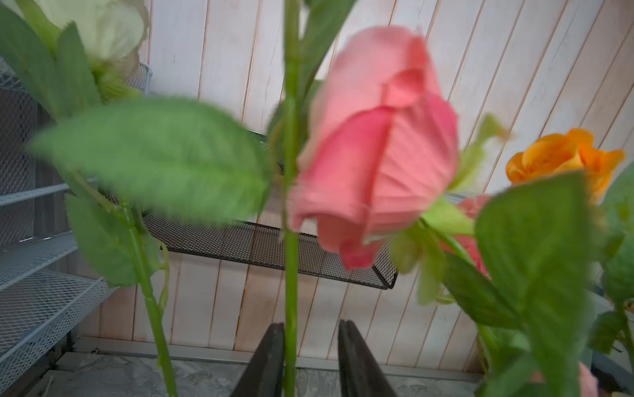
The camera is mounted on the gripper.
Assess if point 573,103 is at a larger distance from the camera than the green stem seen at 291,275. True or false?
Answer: true
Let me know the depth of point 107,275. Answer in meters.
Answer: 0.117
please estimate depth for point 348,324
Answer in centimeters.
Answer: 8.7
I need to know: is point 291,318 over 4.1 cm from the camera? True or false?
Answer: true
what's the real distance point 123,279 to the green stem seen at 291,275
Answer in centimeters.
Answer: 10.3
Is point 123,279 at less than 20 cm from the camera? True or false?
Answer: true
